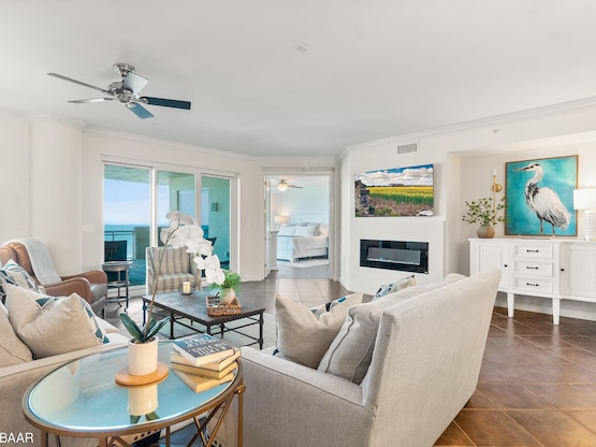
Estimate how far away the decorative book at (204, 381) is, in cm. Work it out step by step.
Edge pixels: (175, 373), (235, 375)
True span ≈ 22.2 cm
Span in the image = √((235 − 175)² + (375 − 373)²) = 60 px
Focal length ≈ 340 px
Depth = focal length × true span ÷ span in the image = 340 × 22.2 ÷ 60 = 125.8 cm
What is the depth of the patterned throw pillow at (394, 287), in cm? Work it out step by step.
Edge pixels: (374, 295), (415, 280)
True span ≈ 25.8 cm
Span in the image = √((415 − 374)² + (295 − 280)²) = 44 px
Depth = focal length × true span ÷ span in the image = 340 × 25.8 ÷ 44 = 199.4 cm
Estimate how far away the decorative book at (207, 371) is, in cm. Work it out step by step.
Edge pixels: (171, 368), (236, 367)
True span ≈ 25.0 cm
Span in the image = √((236 − 171)² + (368 − 367)²) = 65 px
Depth = focal length × true span ÷ span in the image = 340 × 25.0 ÷ 65 = 130.8 cm
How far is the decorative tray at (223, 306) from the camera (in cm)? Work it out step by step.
Edge pixels: (206, 306), (241, 306)
True span ≈ 30.6 cm
Span in the image = 241 − 206 = 35 px
Depth = focal length × true span ÷ span in the image = 340 × 30.6 ÷ 35 = 297.3 cm
